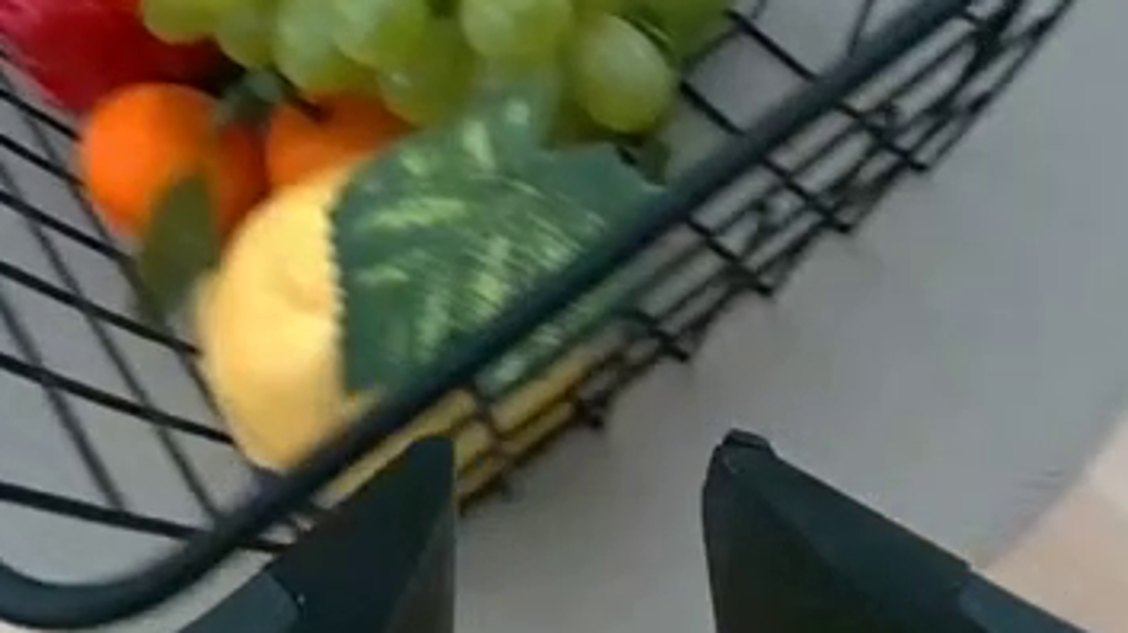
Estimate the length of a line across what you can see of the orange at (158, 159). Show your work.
Physical size ≈ 4.0 cm
Endpoints: (81, 159), (260, 159)
Size in pixels = 260 - 81 = 179 px
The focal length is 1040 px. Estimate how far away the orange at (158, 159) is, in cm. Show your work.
Distance = focal length · physical size / size in pixels = 1040 · 4.0 / 179 = 23.2 cm
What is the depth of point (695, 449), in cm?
22.9
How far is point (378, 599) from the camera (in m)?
0.07
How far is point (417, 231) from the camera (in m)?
0.16
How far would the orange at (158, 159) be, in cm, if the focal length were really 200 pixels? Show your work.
Distance = focal length · physical size / size in pixels = 200 · 4.0 / 179 = 4.5 cm
